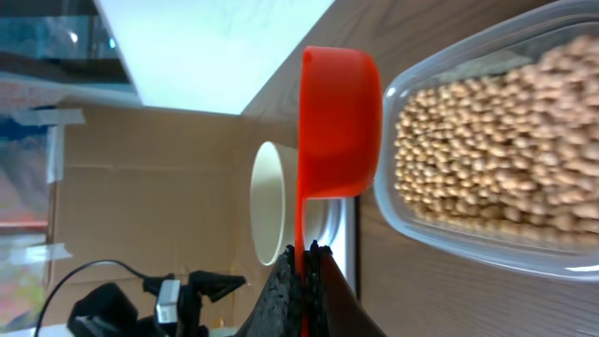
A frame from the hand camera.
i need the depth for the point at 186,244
44.6 inches

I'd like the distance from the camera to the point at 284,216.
13.5 inches

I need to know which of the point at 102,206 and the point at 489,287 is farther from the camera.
the point at 102,206

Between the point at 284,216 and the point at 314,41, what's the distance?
13.5 inches

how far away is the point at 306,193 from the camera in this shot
3.9 inches

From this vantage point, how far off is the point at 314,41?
21.1 inches

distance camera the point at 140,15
20.9 inches

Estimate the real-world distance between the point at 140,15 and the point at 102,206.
30.9 inches

